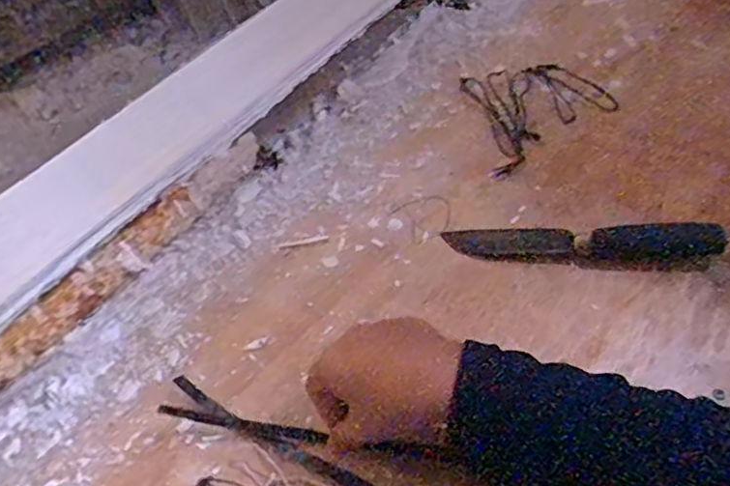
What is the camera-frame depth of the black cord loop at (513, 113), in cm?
66.0
